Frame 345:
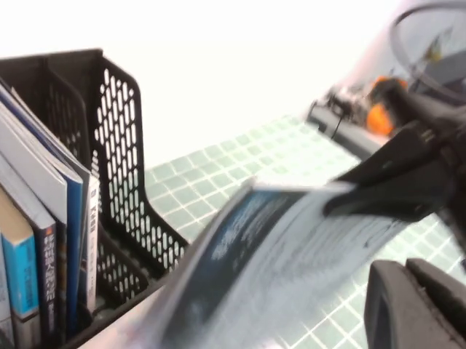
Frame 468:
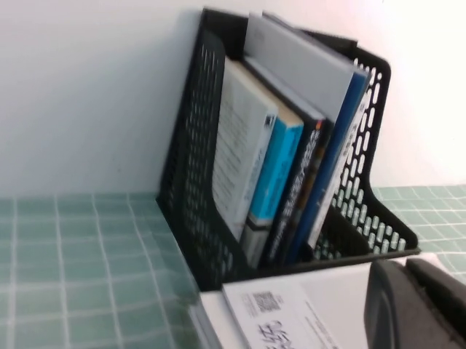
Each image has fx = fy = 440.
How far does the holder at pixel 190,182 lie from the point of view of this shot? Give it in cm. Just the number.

55.8

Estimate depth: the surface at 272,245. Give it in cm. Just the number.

46.5

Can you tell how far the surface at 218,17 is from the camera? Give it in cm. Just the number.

51.9

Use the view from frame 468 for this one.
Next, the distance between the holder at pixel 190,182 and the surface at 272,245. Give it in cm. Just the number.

14.8

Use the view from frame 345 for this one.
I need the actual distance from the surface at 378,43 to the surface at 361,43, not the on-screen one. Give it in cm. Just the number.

11.1

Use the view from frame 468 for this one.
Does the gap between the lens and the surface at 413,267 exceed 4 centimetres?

Yes

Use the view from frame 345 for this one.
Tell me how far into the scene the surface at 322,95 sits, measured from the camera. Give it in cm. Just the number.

122.8

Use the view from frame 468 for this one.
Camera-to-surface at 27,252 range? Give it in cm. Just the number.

50.5

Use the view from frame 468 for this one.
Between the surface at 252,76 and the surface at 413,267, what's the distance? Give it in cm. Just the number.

37.5

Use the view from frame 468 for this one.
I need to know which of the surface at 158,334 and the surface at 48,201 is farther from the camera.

surface at 48,201

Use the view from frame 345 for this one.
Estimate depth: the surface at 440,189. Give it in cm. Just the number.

25.5

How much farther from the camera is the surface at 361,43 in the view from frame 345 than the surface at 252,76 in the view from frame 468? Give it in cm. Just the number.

75.2

